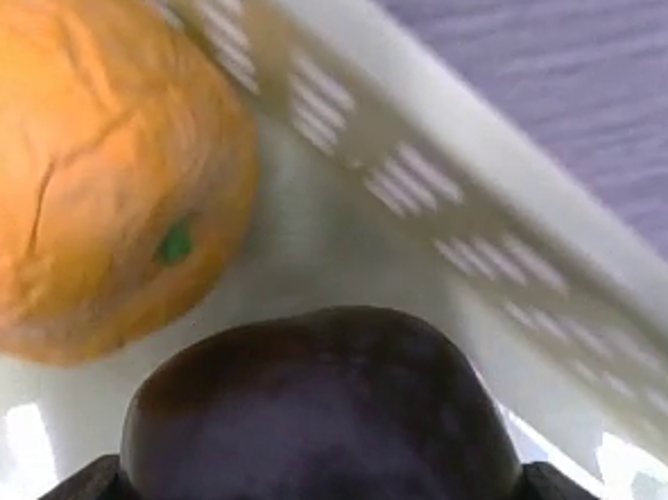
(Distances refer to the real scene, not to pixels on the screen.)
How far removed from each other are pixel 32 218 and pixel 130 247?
0.040ft

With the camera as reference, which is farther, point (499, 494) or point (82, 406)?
point (82, 406)

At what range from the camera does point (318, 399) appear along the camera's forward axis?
119 mm

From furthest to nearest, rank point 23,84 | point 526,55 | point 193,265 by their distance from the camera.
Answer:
1. point 526,55
2. point 193,265
3. point 23,84

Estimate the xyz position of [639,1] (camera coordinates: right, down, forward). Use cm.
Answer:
(5.4, -4.3, 16.3)

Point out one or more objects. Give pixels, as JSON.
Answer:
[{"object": "basket", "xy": [372, 159]}]

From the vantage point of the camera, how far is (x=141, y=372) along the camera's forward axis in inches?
6.42

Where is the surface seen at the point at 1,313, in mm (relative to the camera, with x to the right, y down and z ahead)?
(-40, 8, 108)

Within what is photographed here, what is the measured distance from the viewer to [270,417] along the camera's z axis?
11.8 cm

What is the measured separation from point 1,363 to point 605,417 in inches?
4.44

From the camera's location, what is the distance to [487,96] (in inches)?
6.41

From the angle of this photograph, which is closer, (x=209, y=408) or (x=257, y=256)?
(x=209, y=408)

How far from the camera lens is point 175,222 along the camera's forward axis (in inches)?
4.54

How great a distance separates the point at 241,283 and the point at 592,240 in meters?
0.086

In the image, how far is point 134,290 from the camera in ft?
0.387

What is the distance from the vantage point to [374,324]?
12.9 centimetres

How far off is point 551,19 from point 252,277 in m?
0.070

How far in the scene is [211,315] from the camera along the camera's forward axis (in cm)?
16.3
